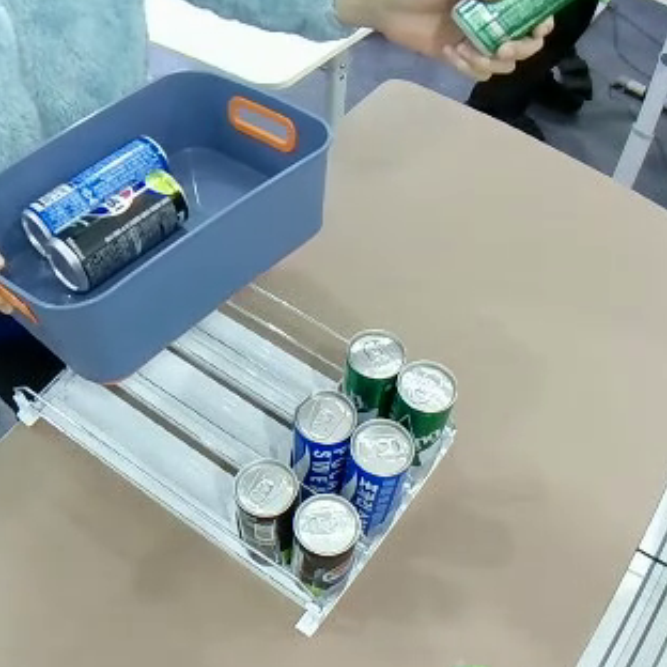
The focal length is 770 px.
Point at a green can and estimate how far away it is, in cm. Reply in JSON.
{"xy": [428, 390], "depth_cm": 62.3}
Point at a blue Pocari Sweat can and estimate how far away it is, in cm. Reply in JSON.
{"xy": [328, 420], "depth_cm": 61.7}
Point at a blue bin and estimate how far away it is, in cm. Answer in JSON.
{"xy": [246, 152], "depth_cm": 68.4}
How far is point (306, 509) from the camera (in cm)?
59.6
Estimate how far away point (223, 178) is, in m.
0.691
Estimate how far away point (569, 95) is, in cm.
237.5
